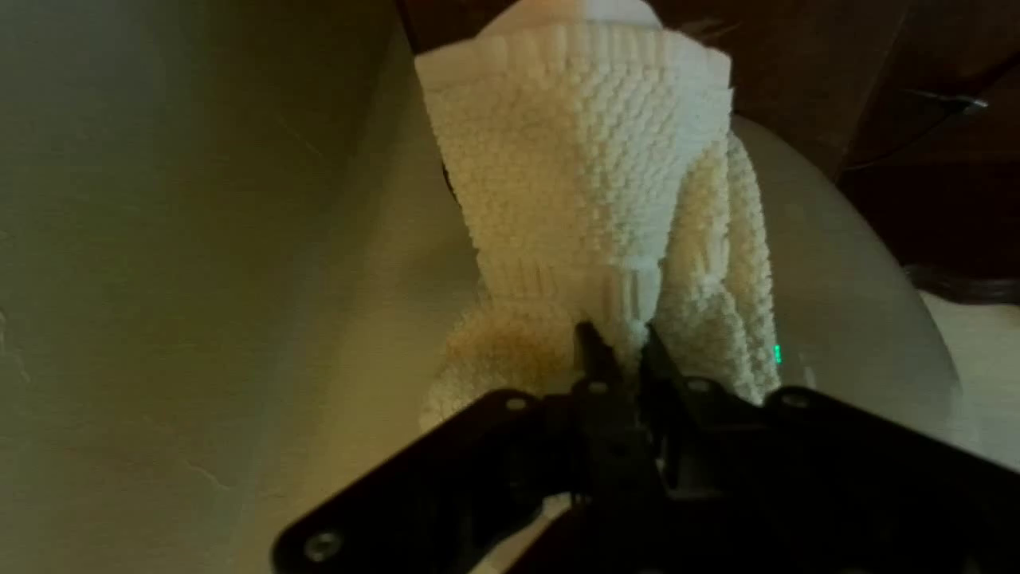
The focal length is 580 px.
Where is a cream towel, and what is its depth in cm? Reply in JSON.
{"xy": [596, 160], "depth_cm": 14.5}
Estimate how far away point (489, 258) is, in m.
0.170
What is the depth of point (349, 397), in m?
0.491
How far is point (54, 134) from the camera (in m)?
0.293
